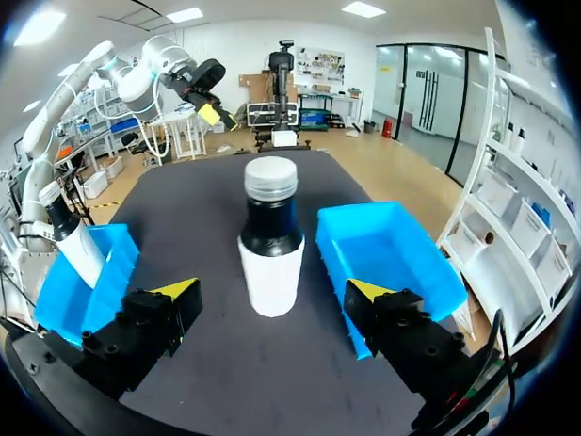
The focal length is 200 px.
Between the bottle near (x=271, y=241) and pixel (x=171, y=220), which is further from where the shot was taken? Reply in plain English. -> Of pixel (x=171, y=220) and the bottle near (x=271, y=241), the more distant from the viewpoint is pixel (x=171, y=220).
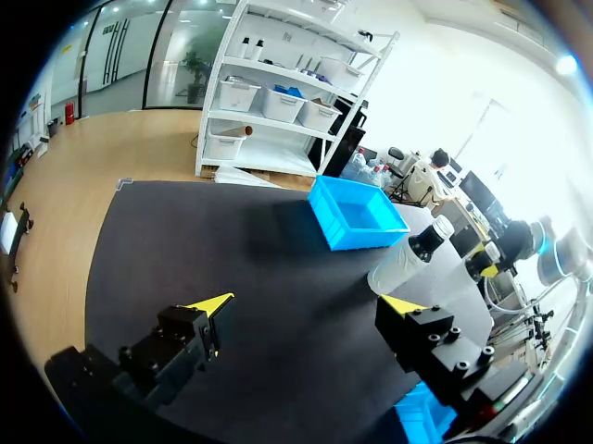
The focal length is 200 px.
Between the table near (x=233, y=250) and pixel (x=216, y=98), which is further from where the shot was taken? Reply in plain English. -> Of pixel (x=216, y=98) and the table near (x=233, y=250), the more distant from the viewpoint is pixel (x=216, y=98).
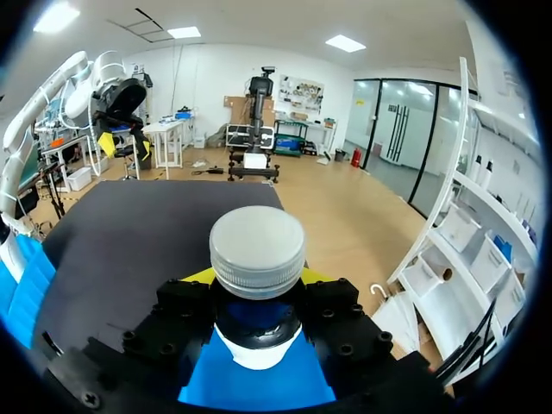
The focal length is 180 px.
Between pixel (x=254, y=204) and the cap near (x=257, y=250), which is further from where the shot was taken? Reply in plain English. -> Of the cap near (x=257, y=250) and pixel (x=254, y=204), the more distant from the viewpoint is pixel (x=254, y=204).
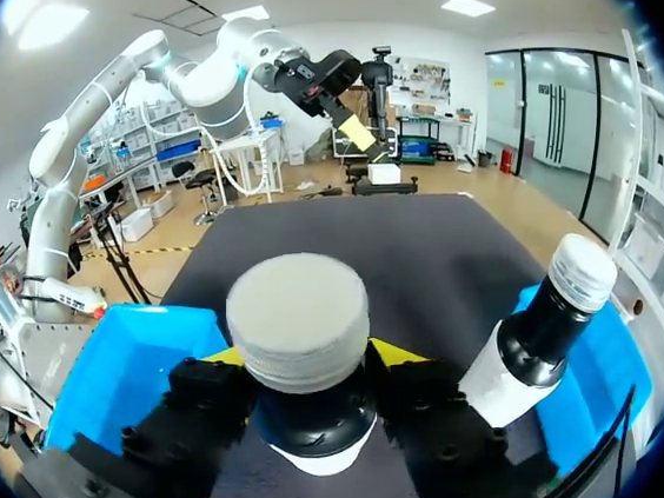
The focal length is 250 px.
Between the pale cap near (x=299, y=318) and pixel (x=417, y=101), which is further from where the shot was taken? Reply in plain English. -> Of pixel (x=417, y=101) and the pale cap near (x=299, y=318), the more distant from the viewpoint is pixel (x=417, y=101).
